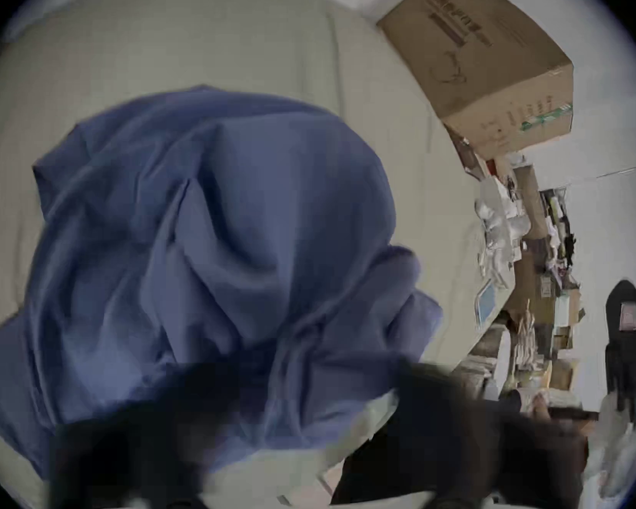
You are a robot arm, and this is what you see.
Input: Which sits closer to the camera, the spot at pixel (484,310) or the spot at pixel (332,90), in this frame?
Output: spot at pixel (332,90)
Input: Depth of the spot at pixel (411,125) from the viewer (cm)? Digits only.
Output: 37.0
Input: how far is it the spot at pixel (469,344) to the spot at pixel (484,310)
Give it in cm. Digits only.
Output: 11.4
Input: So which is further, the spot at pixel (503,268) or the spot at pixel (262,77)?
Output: spot at pixel (503,268)
